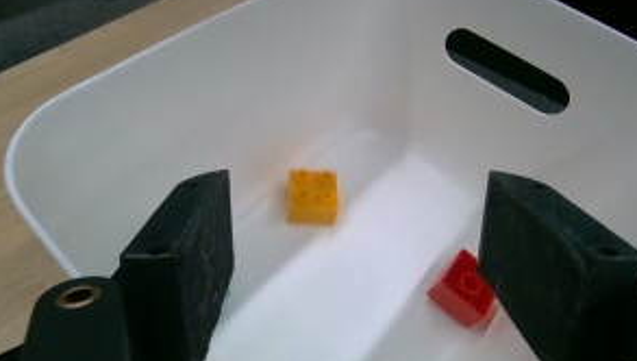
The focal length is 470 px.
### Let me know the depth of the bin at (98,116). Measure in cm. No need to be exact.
18 cm.

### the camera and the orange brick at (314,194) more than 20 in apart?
No

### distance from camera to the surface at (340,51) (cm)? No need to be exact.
30 cm, roughly.

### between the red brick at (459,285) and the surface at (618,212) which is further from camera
That would be the red brick at (459,285).

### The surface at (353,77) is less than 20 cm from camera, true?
No

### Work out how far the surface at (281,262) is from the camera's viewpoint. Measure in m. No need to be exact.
Approximately 0.29 m.

